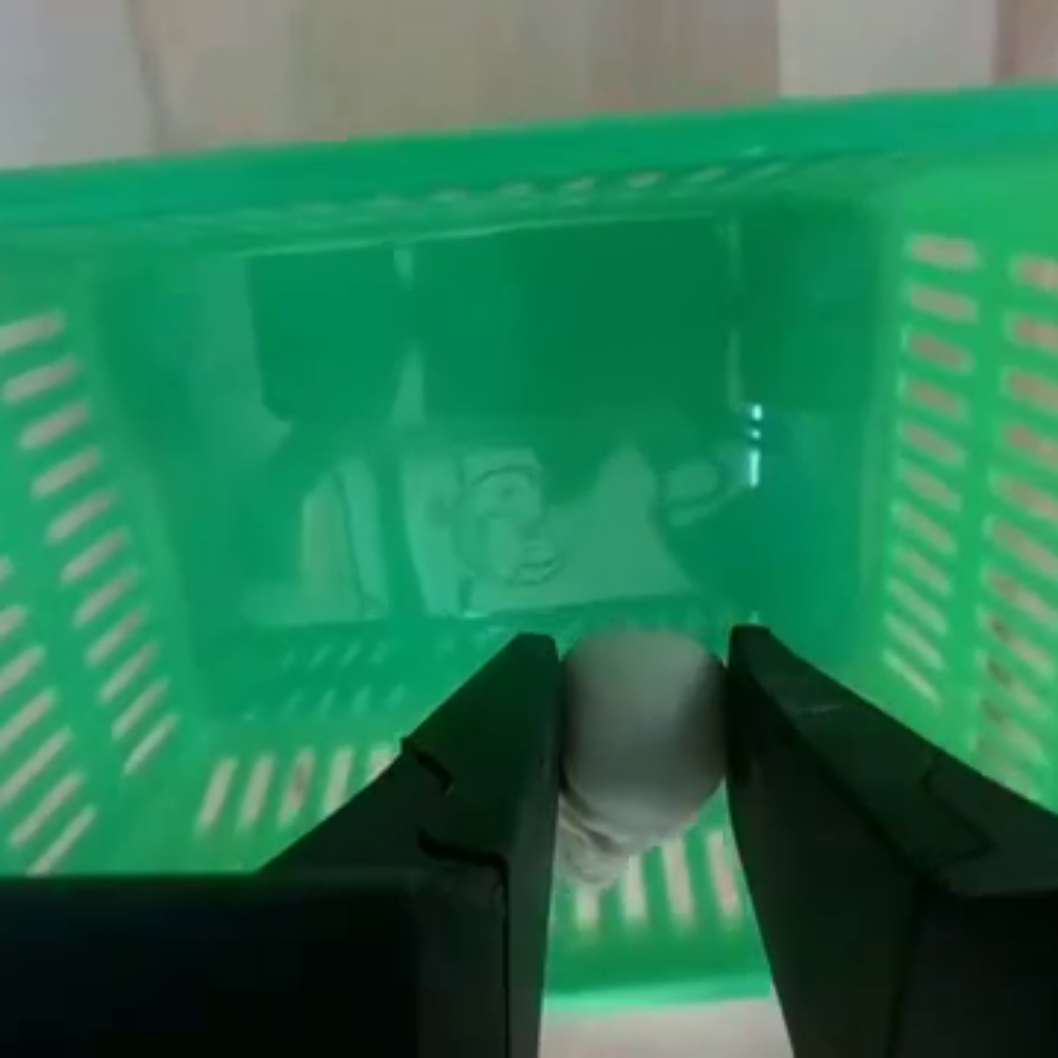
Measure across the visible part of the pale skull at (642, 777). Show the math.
True span ≈ 2.4 cm
Edge pixels: (638, 857), (651, 631)
Span in the image = √((651 − 638)² + (857 − 631)²) = 226 px
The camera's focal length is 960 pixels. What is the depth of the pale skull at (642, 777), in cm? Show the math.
Depth = focal length × true span / span in the image = 960 × 2.4 / 226 = 10.2 cm
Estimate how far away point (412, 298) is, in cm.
14.5
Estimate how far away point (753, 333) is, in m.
0.15
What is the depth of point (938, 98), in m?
0.09
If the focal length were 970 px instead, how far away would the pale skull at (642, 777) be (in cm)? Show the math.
Depth = focal length × true span / span in the image = 970 × 2.4 / 226 = 10.3 cm
